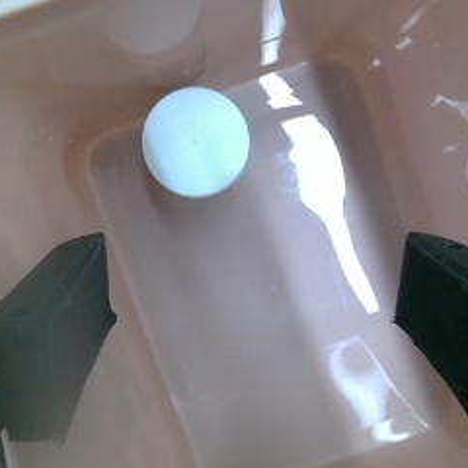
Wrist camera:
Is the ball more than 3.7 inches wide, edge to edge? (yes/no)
No.
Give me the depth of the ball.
6.1 inches.
